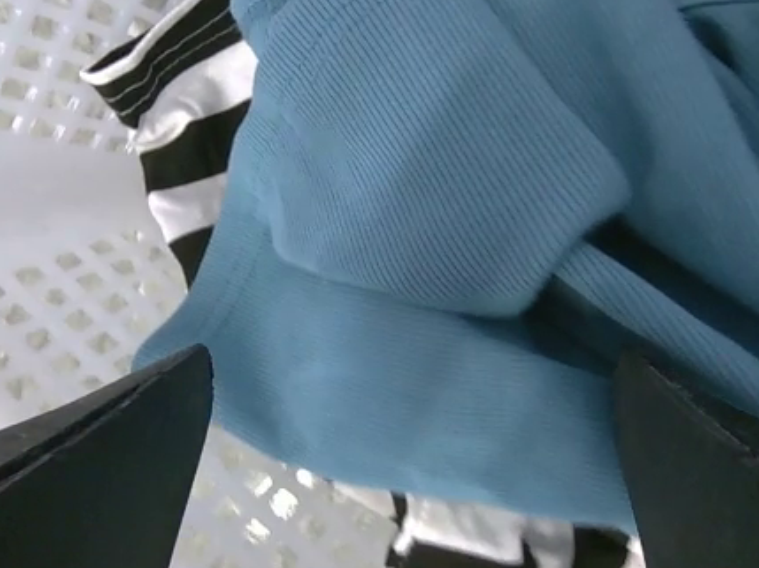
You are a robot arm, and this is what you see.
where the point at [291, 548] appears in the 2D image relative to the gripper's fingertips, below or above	Below
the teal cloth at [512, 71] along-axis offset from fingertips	4.0 centimetres
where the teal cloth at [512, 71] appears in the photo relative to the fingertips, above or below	Above
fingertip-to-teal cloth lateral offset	Right by 2.1 centimetres
